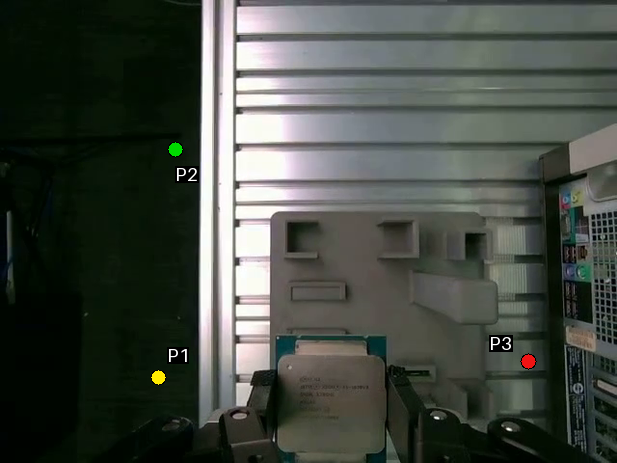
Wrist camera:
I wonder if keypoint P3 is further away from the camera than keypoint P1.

No

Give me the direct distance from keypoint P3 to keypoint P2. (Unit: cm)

115.4

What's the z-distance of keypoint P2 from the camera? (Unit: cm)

124.7

